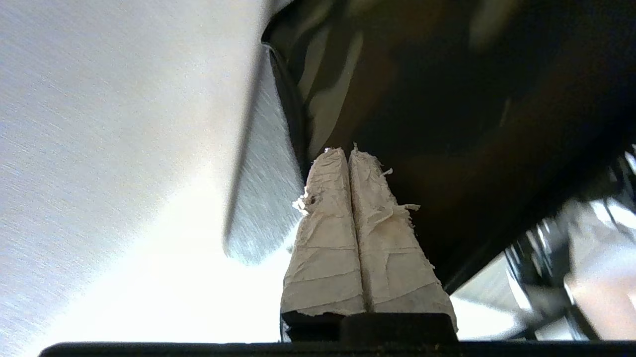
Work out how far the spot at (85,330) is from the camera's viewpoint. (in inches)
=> 13.4 in
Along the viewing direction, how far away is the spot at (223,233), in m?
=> 1.000 m
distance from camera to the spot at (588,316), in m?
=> 0.412 m
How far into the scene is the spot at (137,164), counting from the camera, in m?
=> 0.337 m
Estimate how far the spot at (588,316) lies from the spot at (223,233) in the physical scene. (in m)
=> 0.875 m
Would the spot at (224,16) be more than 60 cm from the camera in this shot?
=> no
